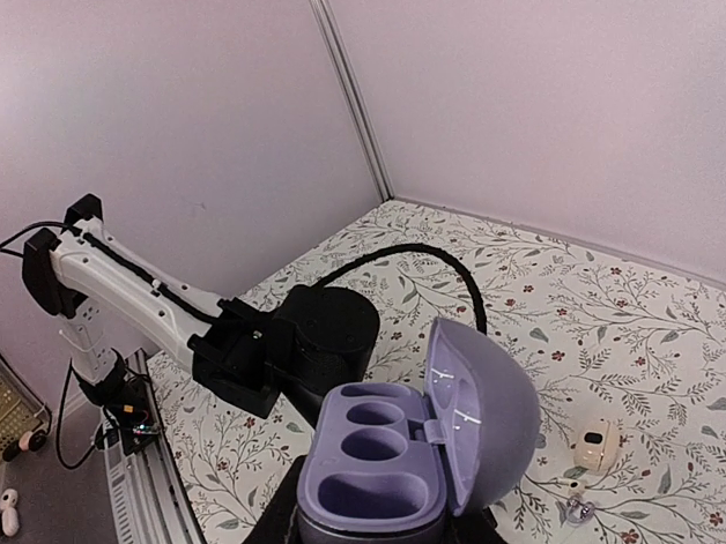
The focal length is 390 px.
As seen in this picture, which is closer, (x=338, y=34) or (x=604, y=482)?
(x=604, y=482)

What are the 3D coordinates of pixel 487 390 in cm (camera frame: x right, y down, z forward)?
(2.2, 2.1, 6.6)

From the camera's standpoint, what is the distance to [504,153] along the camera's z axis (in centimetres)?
66.5

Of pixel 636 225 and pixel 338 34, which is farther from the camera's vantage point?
pixel 338 34

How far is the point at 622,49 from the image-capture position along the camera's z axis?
0.39m

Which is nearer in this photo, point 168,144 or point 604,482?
point 604,482

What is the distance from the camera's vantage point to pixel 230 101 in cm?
75.9

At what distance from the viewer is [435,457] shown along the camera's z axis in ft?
0.22

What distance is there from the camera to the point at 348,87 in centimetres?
89.7

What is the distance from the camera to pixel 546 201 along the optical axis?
2.123 feet

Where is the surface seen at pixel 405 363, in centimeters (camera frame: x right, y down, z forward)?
(5.7, 12.5, 52.7)

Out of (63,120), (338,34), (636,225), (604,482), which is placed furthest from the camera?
(338,34)

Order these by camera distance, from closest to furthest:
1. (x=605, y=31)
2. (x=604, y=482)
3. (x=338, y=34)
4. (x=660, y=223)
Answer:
(x=604, y=482) → (x=605, y=31) → (x=660, y=223) → (x=338, y=34)

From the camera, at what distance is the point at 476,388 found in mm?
67

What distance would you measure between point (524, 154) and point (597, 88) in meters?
0.19

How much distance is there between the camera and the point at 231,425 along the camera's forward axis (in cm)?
52.5

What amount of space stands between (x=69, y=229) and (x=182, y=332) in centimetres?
15.9

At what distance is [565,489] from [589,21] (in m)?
0.57

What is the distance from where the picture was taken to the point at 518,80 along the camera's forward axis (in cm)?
55.3

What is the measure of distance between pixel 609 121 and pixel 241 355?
562 millimetres

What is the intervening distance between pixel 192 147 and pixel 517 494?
816 mm

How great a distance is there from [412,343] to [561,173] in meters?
0.38

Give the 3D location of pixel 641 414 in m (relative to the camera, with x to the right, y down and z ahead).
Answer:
(0.300, 0.154, 0.334)
